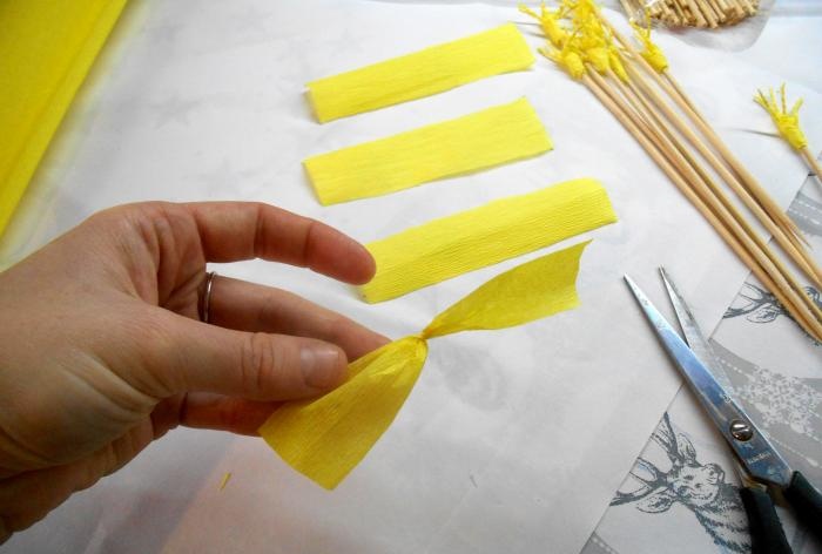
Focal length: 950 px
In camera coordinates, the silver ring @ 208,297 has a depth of 37.7 centimetres.
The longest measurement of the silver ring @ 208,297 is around 2.0 centimetres.
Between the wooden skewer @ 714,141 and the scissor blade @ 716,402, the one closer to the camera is the scissor blade.
